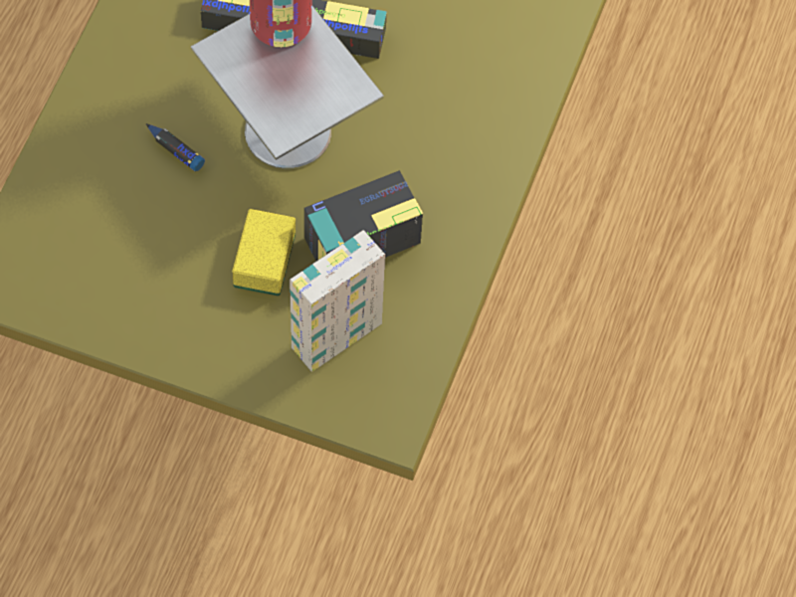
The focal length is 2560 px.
(1) Give me the range from the camera to the sponge at <264, 252>.
1: 5.38 meters 2: 0.87 meters 3: 1.59 meters 4: 2.93 meters
Solution: 4
(2) Between the sponge at <264, 252> and the box at <366, 212>, how far is it?
1: 0.44 meters 2: 0.13 meters 3: 0.19 meters 4: 0.29 meters
Solution: 2
(3) what is distance of the marker at <177, 147> to the camera
1: 3.01 meters 2: 0.62 meters 3: 1.37 meters
Solution: 1
(4) What's the depth of point <248, 29> in this frame?
1: 5.83 meters 2: 11.56 meters 3: 2.95 meters
Solution: 3
(5) Determine whether the box at <366, 212> is positioned at a distance of less than 2 meters from the camera.
1: No 2: Yes
Solution: 1
(6) Range to point <102, 333>?
1: 2.92 meters 2: 1.81 meters
Solution: 1
(7) What depth does the camera see point <76, 148> at?
1: 3.03 meters 2: 1.48 meters
Solution: 1
